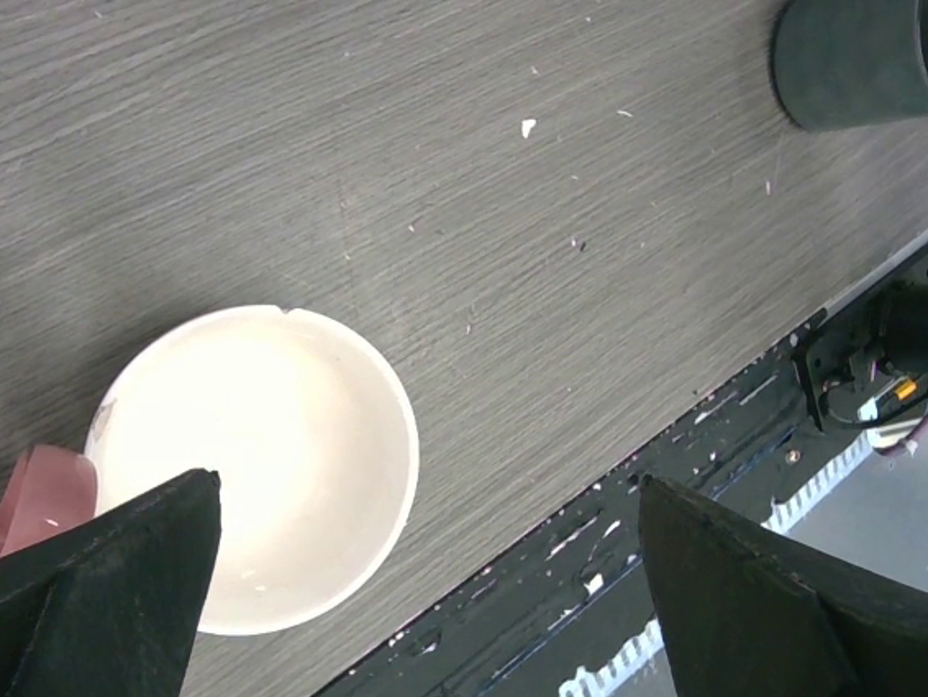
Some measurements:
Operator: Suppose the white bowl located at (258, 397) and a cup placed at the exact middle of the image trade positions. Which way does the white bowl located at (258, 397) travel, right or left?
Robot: right
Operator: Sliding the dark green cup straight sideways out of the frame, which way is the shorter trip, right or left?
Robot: right
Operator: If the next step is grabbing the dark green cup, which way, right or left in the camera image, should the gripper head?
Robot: right
